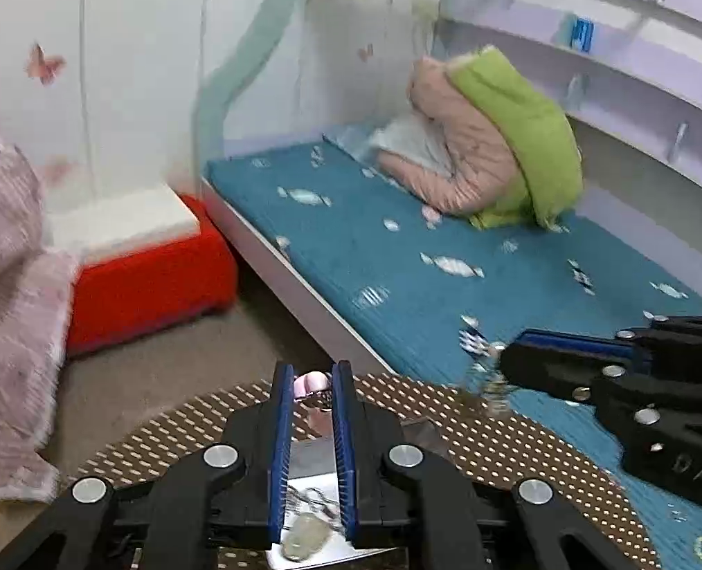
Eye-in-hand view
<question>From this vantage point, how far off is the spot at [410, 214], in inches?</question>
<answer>51.8</answer>
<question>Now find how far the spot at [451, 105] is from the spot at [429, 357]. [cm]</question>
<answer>84.2</answer>
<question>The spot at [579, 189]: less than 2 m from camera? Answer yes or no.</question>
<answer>yes</answer>
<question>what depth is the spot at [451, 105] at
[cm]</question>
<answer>125.4</answer>
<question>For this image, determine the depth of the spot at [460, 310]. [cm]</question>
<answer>98.2</answer>
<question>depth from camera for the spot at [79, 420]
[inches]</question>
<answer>39.4</answer>
